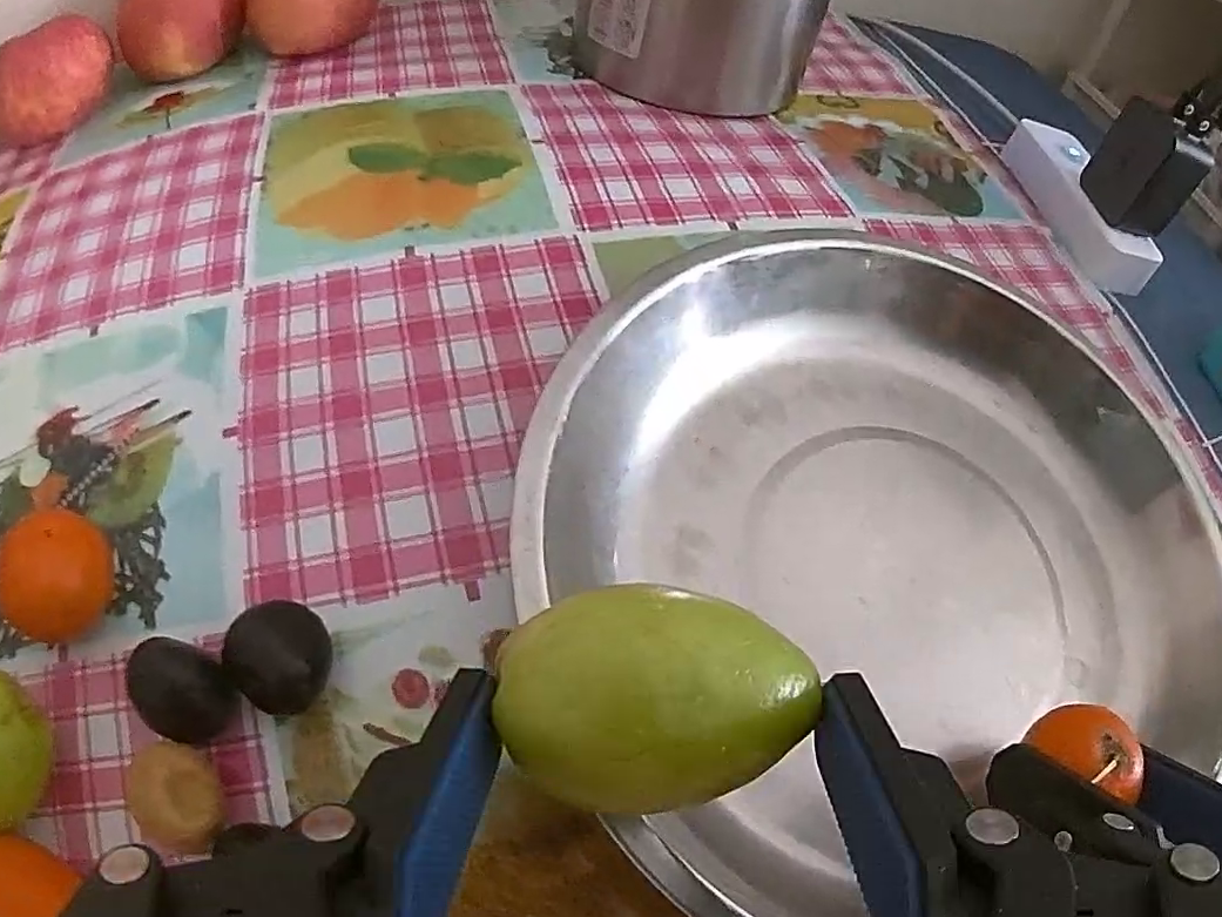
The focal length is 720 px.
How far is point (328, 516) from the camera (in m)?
0.18
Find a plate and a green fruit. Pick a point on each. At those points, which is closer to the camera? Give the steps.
Plate: at (836, 435), depth: about 22.7 cm
Green fruit: at (640, 699), depth: about 10.2 cm
Comparison: 10.2 < 22.7
Closer: green fruit
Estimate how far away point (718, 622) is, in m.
0.11
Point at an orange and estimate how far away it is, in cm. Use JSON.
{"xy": [53, 567], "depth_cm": 13.3}
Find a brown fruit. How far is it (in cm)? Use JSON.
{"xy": [177, 806], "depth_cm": 12.2}
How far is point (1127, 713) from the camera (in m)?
0.19
